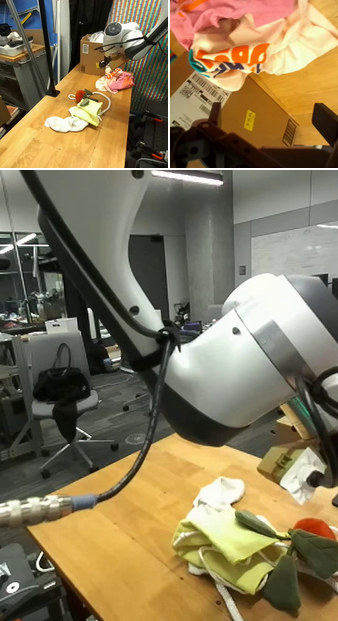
**How far does the camera sit from point 259,44? In cm, please. Digits only.**
29.2

**How far does the camera sit from point 257,63? In cm, please. Digits only.**
33.0

**How far does the camera sit from the crumpled pink-and-cream printed fabric seen at 253,42? In cm, please. Digits only.**
30.4

**How far does the camera sit from point 216,21? In cm, please. Digits only.**
27.4

**How far does the camera sit from point 289,50? In cm, please. Digits only.**
37.2

**How far does the camera sit from point 177,9? In cm, please. Digits only.**
27.7

**please estimate depth for point 211,40
In cm, please. Digits only.**
28.3

